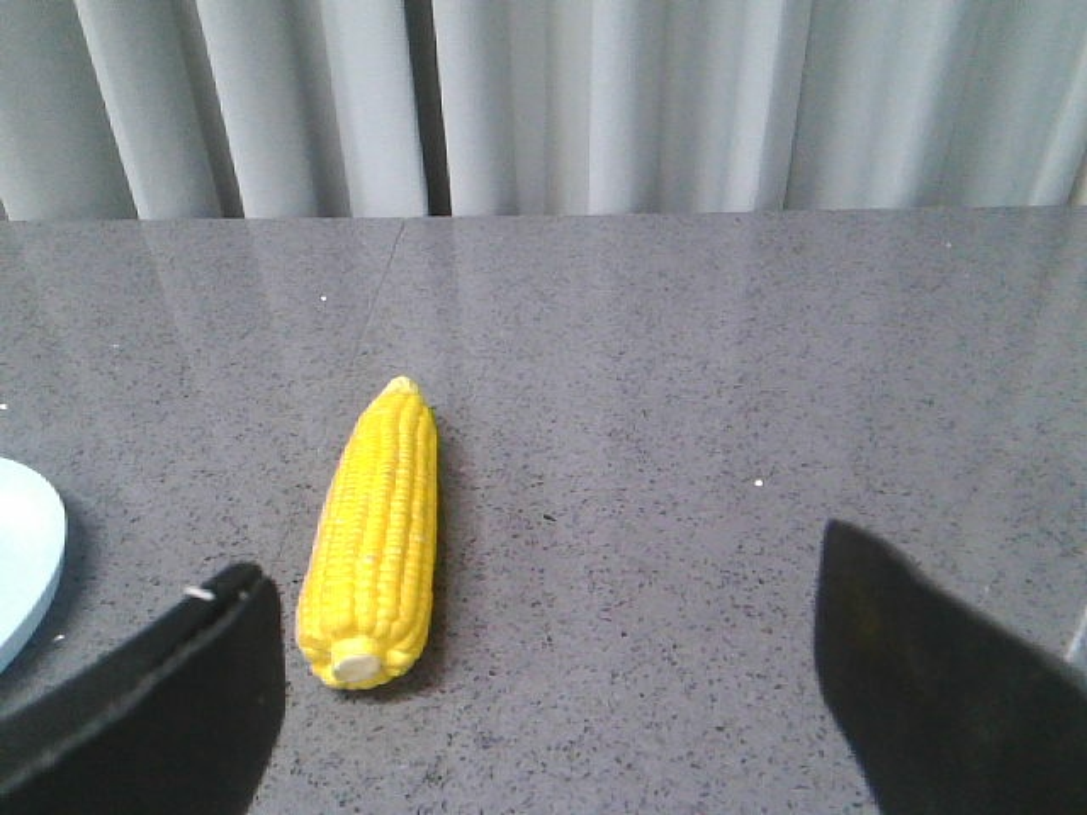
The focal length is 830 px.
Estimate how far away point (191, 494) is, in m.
0.42
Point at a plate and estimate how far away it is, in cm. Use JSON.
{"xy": [31, 510], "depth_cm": 38.9}
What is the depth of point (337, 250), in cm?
64.4
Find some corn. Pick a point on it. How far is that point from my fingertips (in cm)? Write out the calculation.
Where the fingertips would meet: pixel (559, 617), depth ≈ 11.7 cm
Corn: pixel (367, 598), depth ≈ 30.0 cm
Forward = object depth − fingertip depth = 30.0 − 11.7 = 18.3 cm
Right of the fingertips ≈ -6.4 cm
Down from the fingertips ≈ 4.4 cm
Total distance = √(forward² + right² + down²) = √(18.3² + (-6.4)² + 4.4²) = 19.9 cm
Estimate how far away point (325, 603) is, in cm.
30.3
